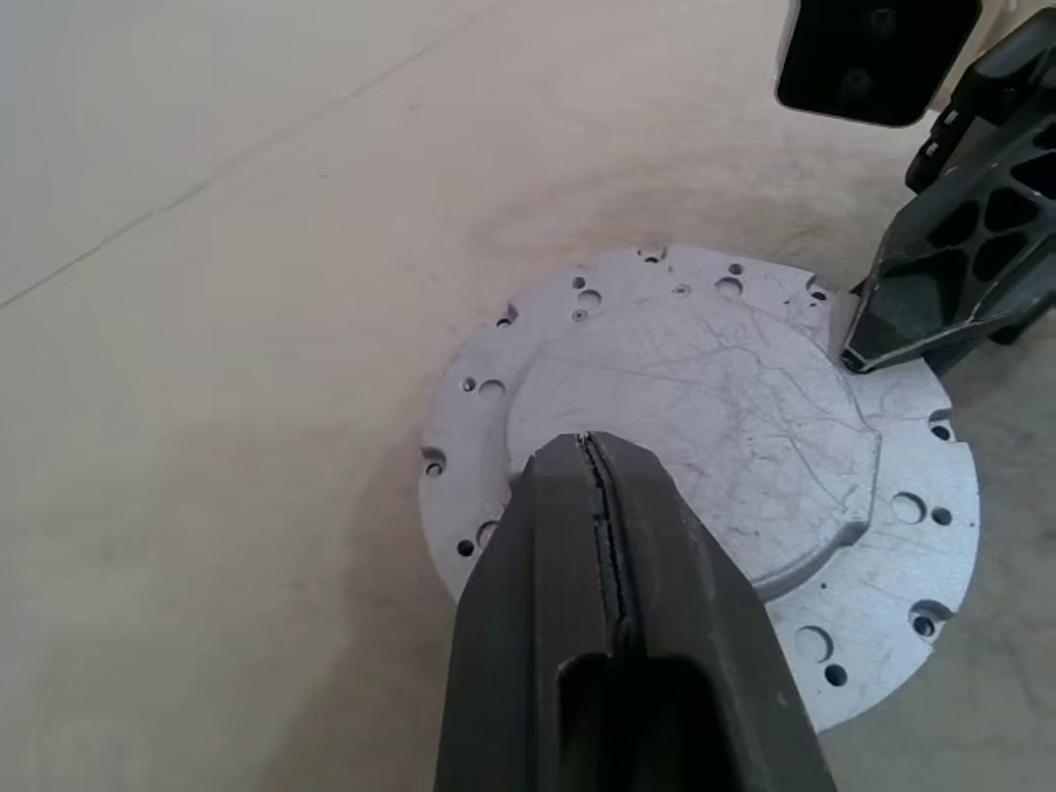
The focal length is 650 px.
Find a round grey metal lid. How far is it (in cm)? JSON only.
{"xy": [830, 477], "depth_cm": 10.2}
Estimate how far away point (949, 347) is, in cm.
12.0
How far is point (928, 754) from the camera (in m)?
0.110
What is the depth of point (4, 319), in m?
0.197
